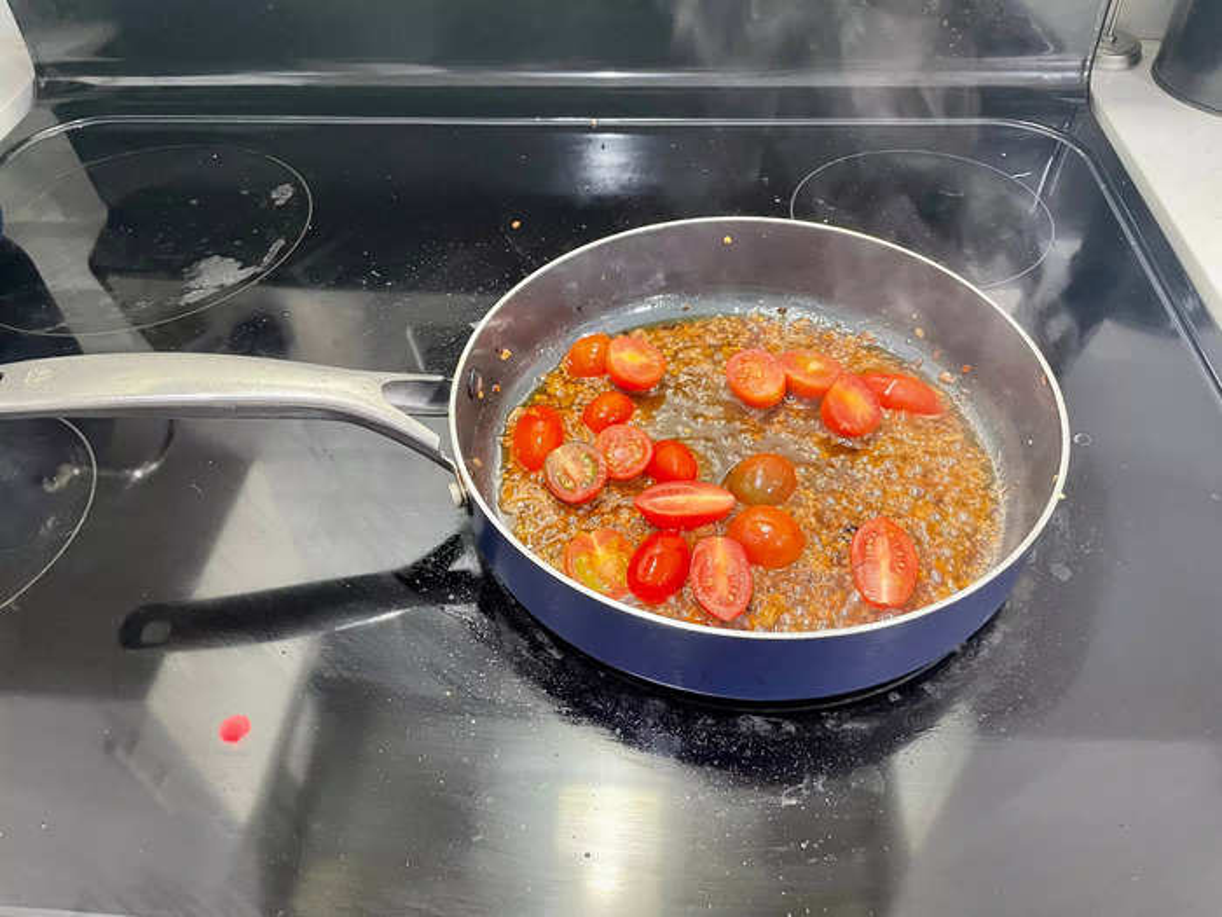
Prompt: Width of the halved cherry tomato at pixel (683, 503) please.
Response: 21 mm.

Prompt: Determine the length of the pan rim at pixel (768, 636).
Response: 232 mm.

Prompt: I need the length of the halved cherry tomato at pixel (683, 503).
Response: 42 mm.

